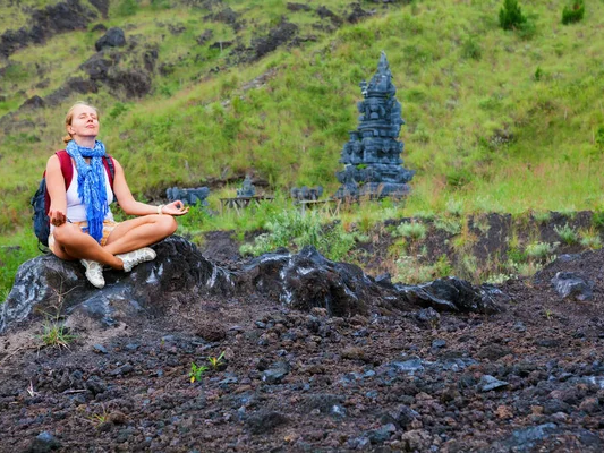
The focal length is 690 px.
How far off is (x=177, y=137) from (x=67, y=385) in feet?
64.6

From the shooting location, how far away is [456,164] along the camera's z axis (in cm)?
1991

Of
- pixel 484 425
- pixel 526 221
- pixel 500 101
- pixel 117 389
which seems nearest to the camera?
pixel 484 425

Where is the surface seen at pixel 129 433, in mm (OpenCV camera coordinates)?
(-749, 899, 3027)

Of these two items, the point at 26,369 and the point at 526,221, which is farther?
the point at 526,221

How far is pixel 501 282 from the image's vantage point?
7.64 meters

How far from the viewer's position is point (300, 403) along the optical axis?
3180 mm

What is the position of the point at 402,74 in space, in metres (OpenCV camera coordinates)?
(3.63, -5.48, 24.86)

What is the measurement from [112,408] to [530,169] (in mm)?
16583

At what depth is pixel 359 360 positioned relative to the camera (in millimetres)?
3934

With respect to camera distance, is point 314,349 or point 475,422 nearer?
point 475,422

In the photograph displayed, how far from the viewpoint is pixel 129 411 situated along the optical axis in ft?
10.9

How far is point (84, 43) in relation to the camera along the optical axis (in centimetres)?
3840

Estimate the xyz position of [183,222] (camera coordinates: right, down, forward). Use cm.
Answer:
(-233, -8, 1360)

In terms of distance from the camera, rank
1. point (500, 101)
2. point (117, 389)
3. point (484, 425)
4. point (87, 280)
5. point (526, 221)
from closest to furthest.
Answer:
point (484, 425)
point (117, 389)
point (87, 280)
point (526, 221)
point (500, 101)

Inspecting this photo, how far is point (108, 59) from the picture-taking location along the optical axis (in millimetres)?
33949

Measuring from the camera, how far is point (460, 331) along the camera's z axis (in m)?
4.74

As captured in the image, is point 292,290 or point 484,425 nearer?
point 484,425

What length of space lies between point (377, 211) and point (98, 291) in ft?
25.1

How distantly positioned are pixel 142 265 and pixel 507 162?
53.9ft

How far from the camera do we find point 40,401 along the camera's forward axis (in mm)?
3604

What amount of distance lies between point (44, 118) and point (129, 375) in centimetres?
2844

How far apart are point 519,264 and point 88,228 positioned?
5742 mm
